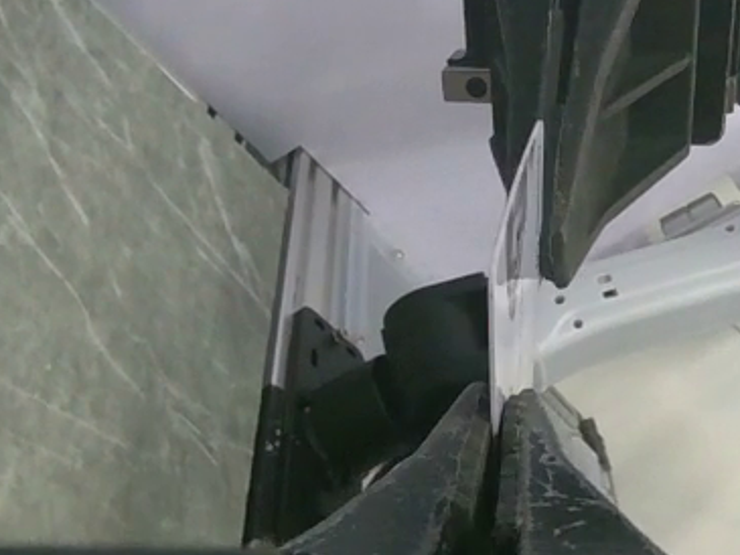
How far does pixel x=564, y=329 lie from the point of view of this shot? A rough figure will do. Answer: 19in.
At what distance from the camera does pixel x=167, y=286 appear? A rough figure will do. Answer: 21in.
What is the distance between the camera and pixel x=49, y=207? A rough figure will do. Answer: 20in.
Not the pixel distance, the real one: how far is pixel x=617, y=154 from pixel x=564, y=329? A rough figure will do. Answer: 12in.
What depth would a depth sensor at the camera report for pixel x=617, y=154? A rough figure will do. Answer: 8in.
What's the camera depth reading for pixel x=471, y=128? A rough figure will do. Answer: 30in.
